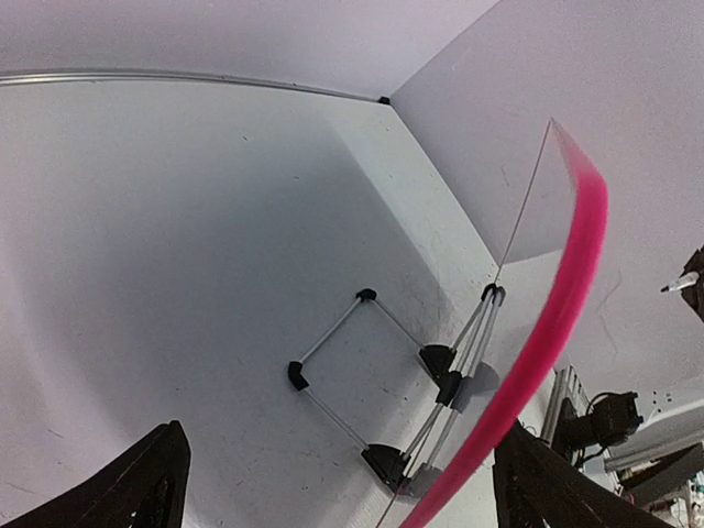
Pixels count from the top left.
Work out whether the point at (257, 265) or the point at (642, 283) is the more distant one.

The point at (642, 283).

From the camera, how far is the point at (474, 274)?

Roughly 64.5 cm.

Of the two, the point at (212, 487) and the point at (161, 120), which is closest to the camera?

The point at (212, 487).

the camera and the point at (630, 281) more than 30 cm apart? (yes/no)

Yes.

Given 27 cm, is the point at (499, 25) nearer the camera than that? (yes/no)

No.

